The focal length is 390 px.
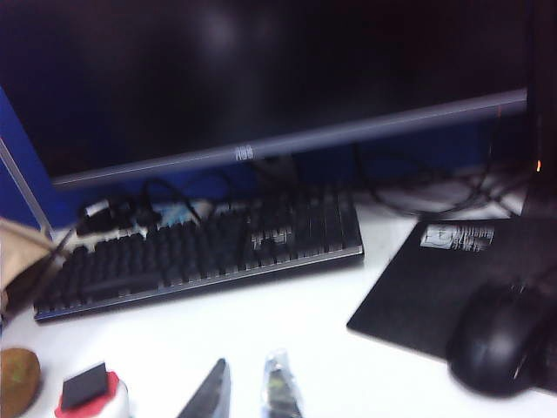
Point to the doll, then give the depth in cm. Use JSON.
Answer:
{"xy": [91, 394], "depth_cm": 31.2}

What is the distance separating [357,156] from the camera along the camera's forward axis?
20.54 inches

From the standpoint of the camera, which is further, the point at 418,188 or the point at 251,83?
the point at 418,188

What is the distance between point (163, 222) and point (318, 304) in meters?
0.328

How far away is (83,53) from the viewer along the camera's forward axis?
18.56 inches

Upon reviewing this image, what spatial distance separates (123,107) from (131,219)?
221mm

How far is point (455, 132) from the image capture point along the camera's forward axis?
575 mm

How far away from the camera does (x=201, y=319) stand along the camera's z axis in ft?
1.474

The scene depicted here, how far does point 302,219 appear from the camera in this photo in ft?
1.636

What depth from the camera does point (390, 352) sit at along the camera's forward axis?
34.4 centimetres

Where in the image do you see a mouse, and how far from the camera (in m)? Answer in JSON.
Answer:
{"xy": [496, 349], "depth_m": 0.283}

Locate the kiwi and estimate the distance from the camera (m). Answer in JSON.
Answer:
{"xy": [17, 379], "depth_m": 0.381}

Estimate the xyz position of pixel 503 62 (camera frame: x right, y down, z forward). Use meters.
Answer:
(0.212, -0.140, 0.383)

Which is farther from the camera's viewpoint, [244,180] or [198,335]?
[244,180]

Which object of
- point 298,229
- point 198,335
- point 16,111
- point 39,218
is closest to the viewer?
point 198,335

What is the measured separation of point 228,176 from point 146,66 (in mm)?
246

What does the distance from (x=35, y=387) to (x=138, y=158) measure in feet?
0.930

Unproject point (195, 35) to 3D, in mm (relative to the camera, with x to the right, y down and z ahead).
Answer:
(-96, -187, 432)

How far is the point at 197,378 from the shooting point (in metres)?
0.373

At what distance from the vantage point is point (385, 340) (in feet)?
1.164
